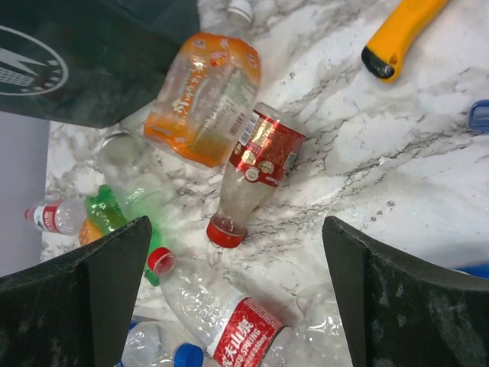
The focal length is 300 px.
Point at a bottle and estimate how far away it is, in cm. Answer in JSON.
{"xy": [265, 152], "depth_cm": 26.9}
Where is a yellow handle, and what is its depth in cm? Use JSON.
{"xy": [390, 43], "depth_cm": 24.0}
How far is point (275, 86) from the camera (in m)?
0.330
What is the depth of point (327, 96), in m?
0.292
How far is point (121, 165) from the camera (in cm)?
42.3
